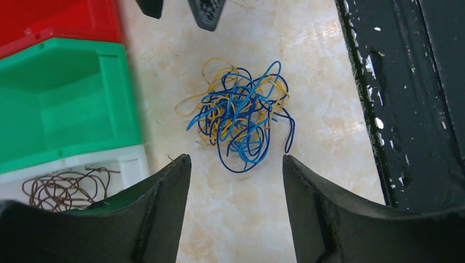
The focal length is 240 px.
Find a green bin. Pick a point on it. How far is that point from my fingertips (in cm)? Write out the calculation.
Where the fingertips would meet: at (236, 162), depth ≈ 14.9 cm
Green bin: at (68, 113), depth ≈ 32.6 cm
Ahead = object depth − fingertip depth = 32.6 − 14.9 = 17.7 cm
Right of the fingertips ≈ -23.3 cm
Down from the fingertips ≈ -4.4 cm
Straight-line distance = √(ahead² + right² + down²) = √(17.7² + (-23.3)² + (-4.4)²) = 29.6 cm
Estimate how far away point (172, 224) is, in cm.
10.8
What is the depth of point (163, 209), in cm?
9.6
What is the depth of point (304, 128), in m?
0.256
